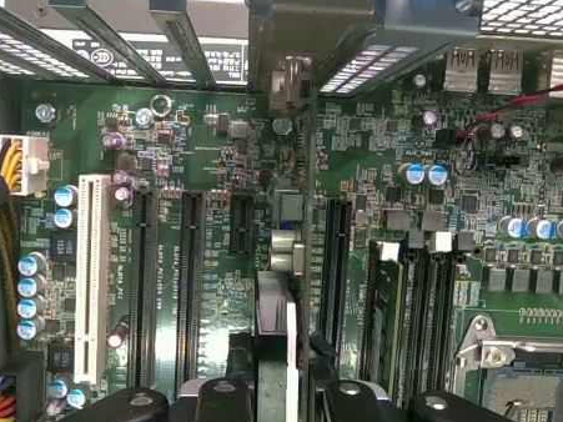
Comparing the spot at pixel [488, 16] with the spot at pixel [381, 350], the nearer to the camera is the spot at pixel [488, 16].
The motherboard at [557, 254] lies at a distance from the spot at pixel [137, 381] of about 19.1 centimetres.
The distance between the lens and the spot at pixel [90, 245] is 19.7 centimetres.
